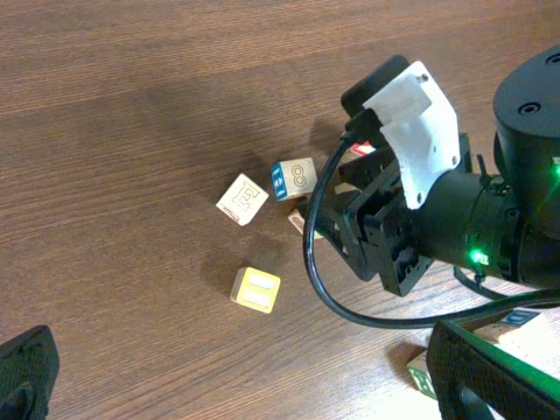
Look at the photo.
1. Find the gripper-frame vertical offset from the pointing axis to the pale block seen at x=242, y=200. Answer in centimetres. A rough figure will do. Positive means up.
-6
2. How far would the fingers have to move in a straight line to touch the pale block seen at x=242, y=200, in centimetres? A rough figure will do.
23
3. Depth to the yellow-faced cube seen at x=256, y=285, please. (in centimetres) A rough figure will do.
31
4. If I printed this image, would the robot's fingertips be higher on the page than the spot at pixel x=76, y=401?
yes
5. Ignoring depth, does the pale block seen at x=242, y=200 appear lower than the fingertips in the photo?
no
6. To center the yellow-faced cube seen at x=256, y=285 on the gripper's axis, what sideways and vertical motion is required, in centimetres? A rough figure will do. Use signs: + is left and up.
(-1, -12)
